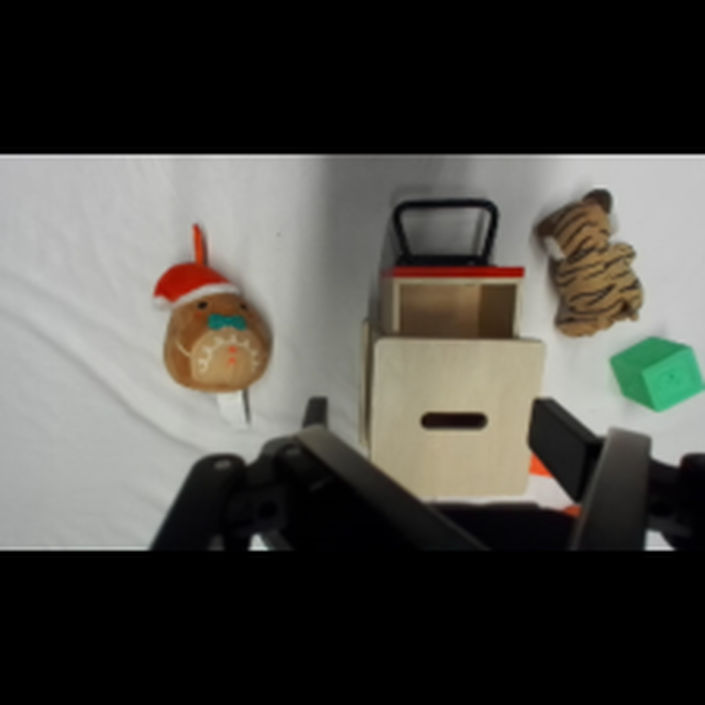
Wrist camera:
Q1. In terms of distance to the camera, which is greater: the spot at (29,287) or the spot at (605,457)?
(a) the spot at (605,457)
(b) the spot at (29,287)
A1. (b) the spot at (29,287)

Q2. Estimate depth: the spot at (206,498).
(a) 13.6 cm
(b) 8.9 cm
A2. (b) 8.9 cm

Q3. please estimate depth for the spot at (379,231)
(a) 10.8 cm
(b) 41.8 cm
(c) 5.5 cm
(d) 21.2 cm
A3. (b) 41.8 cm

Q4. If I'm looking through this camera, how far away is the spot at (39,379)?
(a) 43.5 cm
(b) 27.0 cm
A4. (a) 43.5 cm

